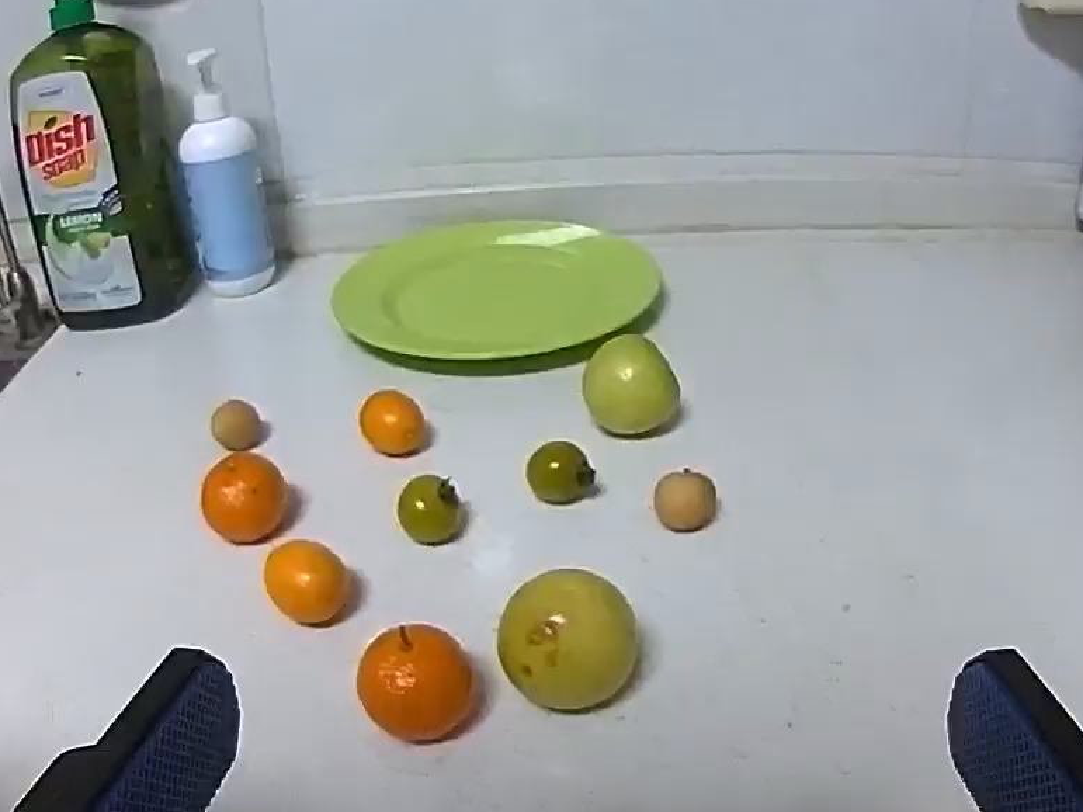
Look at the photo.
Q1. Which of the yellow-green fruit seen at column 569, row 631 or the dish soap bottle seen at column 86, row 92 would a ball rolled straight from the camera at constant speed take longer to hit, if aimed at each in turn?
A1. The dish soap bottle.

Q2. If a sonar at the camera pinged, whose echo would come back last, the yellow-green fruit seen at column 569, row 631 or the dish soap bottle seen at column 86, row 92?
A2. The dish soap bottle.

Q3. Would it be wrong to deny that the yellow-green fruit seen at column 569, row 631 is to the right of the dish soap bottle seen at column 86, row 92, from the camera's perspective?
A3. Yes.

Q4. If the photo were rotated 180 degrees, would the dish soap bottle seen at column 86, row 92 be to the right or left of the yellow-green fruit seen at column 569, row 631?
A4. Right.

